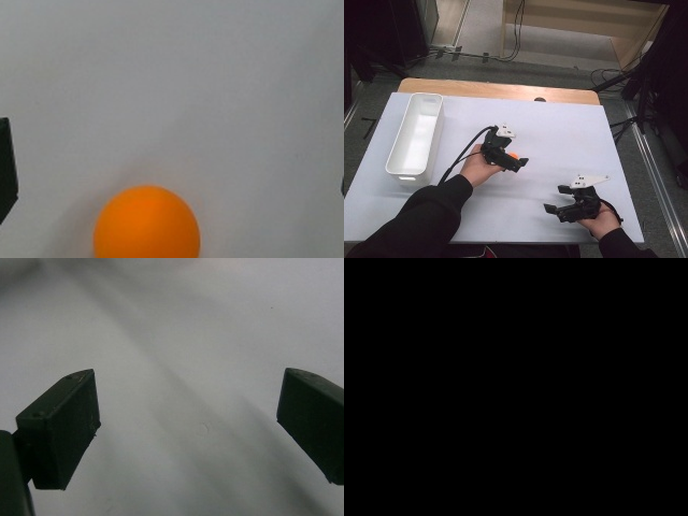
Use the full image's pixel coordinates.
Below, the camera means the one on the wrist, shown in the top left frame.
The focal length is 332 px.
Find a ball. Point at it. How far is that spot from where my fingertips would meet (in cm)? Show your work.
Where the fingertips would meet: pixel (173, 144), depth ≈ 11.2 cm
Ball: pixel (147, 240), depth ≈ 11.0 cm
Forward = object depth - fingertip depth = 11.0 - 11.2 = -0.2 cm
Right of the fingertips ≈ -0.9 cm
Down from the fingertips ≈ 3.2 cm
Total distance = sqrt(forward^2 + right^2 + down^2) = sqrt((-0.2)^2 + (-0.9)^2 + 3.2^2) = 3.3 cm
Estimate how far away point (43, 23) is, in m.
0.20
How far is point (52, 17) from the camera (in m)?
0.21
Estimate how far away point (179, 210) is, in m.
0.12
